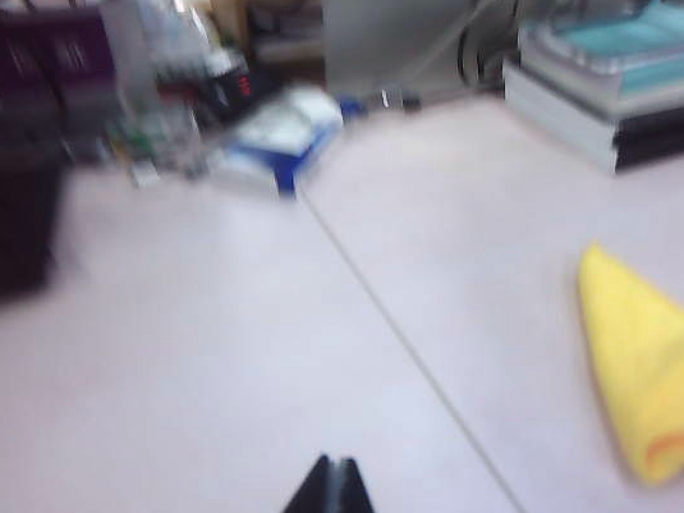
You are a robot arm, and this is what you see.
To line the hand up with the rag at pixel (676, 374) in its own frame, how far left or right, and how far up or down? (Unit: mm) right by 189, then down by 181
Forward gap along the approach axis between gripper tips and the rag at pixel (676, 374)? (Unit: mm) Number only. 222
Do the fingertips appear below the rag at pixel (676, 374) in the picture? yes
